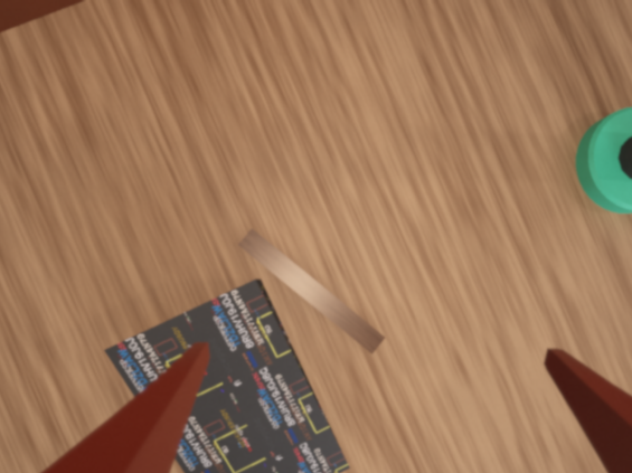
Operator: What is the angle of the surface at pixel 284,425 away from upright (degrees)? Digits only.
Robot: 73
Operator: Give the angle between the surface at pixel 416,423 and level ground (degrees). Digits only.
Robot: 0
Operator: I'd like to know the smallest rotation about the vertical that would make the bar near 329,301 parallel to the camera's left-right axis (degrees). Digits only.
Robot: 39
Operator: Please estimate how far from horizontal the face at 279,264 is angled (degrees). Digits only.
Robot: 0
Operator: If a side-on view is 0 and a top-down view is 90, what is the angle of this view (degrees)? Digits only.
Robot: 84
